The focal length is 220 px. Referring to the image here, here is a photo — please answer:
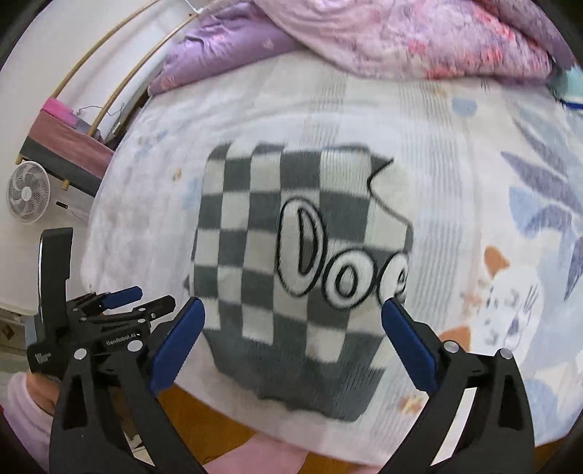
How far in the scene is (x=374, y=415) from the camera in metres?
0.240

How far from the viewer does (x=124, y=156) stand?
0.730 meters

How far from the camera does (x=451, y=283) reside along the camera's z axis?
0.253 metres

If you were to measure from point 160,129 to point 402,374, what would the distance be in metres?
0.966

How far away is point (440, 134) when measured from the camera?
0.310m

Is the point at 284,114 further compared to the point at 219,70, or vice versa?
the point at 219,70

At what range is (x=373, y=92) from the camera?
371mm

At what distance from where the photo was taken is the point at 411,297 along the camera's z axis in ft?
0.887

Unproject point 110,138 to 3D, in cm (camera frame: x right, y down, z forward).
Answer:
(-139.5, -76.2, 119.1)

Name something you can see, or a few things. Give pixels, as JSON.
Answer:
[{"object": "white fan", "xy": [27, 197]}, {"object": "sheet", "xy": [510, 255]}]

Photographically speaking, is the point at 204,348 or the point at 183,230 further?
the point at 183,230

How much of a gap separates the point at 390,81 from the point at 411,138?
0.158m

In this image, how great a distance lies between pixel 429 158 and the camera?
0.307m

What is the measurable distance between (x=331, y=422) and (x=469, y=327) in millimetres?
253

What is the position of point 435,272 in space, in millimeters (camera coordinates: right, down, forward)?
(202, 50, 265)

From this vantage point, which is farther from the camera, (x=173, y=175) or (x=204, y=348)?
(x=173, y=175)

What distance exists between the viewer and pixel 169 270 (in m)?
0.456

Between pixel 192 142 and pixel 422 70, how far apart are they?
598mm
